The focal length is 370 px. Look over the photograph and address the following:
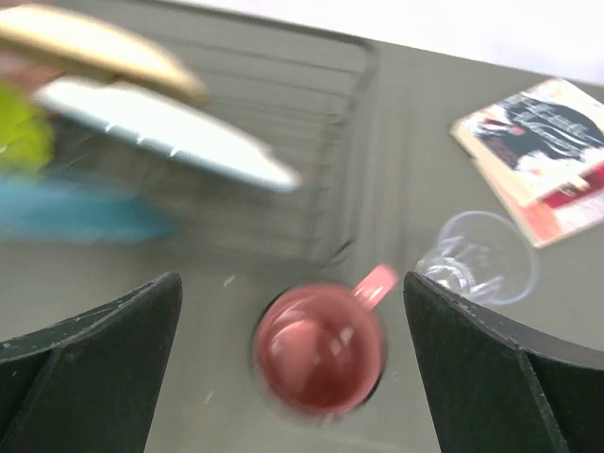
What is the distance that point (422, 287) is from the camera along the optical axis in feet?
0.42

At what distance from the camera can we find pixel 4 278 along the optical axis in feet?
1.13

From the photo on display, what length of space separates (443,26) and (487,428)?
566 millimetres

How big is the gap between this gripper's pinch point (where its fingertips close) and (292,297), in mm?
103

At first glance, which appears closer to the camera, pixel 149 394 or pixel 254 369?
pixel 149 394

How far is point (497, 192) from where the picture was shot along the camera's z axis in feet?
1.46

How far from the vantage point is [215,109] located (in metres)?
0.46

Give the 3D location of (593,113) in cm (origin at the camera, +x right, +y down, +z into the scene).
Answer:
(37.9, -15.1, 47.6)

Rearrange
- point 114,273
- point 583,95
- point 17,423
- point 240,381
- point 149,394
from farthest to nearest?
1. point 583,95
2. point 114,273
3. point 240,381
4. point 149,394
5. point 17,423

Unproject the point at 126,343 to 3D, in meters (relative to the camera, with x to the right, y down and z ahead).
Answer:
(-0.048, 0.031, 0.100)

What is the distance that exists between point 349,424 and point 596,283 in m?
0.32

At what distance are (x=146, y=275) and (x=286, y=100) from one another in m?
0.27

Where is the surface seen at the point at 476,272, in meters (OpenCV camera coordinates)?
(0.183, 0.045, 0.386)

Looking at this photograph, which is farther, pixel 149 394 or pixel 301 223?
pixel 301 223

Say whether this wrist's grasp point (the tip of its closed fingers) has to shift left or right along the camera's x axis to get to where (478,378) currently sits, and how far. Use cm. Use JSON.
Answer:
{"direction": "right", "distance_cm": 4.7}

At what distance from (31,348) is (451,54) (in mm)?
621

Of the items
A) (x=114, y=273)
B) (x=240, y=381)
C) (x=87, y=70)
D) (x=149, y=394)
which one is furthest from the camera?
(x=114, y=273)

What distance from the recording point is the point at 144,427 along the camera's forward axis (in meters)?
0.11

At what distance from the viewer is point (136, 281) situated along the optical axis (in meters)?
0.36

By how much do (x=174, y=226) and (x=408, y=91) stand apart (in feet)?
1.17

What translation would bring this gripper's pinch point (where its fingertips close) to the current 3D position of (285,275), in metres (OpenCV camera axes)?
(-0.013, 0.026, 0.226)

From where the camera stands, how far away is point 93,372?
8.4 centimetres

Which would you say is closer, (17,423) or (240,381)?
(17,423)

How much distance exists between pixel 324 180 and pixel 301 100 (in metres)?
0.12

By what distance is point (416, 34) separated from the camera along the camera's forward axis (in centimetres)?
53.1

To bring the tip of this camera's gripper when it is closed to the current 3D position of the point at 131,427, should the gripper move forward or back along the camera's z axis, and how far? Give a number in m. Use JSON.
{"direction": "back", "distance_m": 0.045}

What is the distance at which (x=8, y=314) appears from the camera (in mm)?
333
